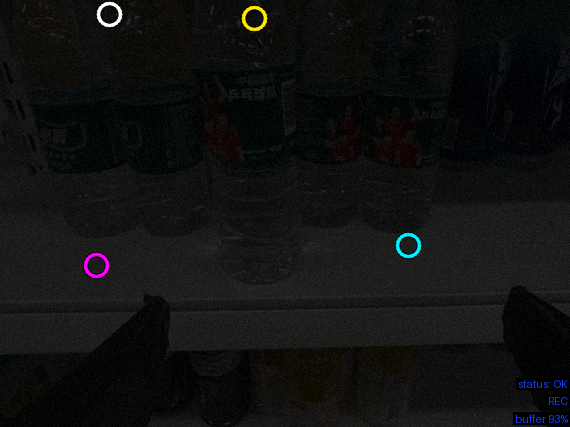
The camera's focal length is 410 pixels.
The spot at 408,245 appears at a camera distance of 331 mm.
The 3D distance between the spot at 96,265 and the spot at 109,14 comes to 185 mm.
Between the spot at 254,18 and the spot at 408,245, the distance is 211 mm.
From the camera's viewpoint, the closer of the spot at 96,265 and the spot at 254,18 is the spot at 254,18.
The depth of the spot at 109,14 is 284 mm.
